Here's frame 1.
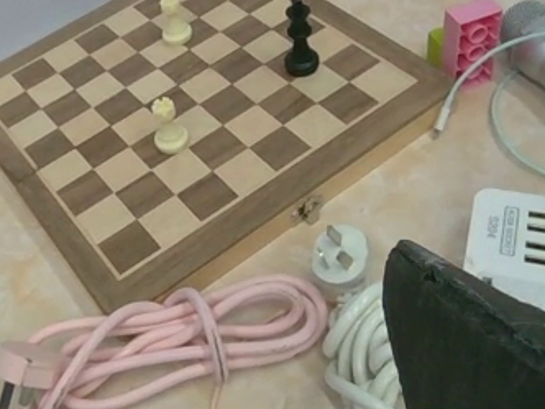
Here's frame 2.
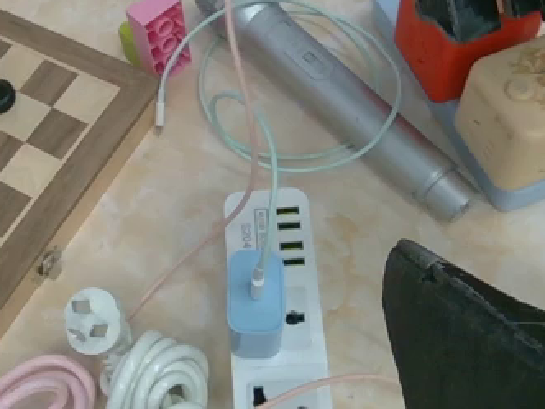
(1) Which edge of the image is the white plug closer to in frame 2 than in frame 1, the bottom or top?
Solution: Bottom
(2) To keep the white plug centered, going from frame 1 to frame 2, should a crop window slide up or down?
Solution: Down
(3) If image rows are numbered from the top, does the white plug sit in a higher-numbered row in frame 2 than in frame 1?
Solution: Yes
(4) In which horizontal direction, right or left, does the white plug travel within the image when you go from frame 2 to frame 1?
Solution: Right
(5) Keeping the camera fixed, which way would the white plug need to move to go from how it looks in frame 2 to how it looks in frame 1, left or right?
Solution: Right
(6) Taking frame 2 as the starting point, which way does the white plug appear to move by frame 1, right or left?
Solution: Right
